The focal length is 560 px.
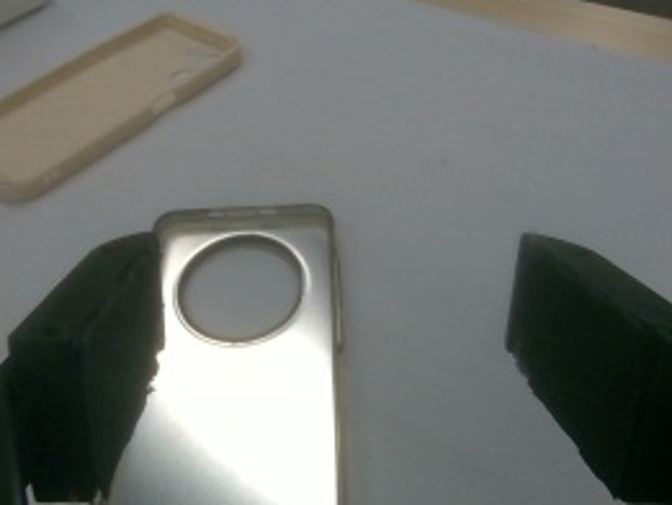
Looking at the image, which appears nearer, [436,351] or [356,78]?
[436,351]

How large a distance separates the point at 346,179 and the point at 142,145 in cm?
11.3

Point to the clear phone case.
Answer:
[240,416]

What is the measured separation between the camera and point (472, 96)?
31.7 centimetres

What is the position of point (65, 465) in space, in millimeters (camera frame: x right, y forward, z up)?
(-33, 67, -26)

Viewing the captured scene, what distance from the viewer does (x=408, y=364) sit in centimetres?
21.1

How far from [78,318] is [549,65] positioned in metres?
0.332

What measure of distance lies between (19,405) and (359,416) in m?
0.147

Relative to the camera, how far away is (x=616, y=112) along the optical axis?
0.306m

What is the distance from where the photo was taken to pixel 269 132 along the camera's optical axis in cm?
29.9

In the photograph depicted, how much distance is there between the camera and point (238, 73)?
1.099ft

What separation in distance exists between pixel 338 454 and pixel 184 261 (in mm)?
106

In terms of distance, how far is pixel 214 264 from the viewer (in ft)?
0.794

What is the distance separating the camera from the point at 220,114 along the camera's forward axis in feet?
1.015

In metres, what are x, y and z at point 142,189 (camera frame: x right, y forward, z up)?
(-0.097, 0.272, 0.031)

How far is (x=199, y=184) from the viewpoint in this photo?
27.4 cm

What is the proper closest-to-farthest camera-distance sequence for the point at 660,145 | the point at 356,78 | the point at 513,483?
the point at 513,483, the point at 660,145, the point at 356,78

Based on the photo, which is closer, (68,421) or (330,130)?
(68,421)
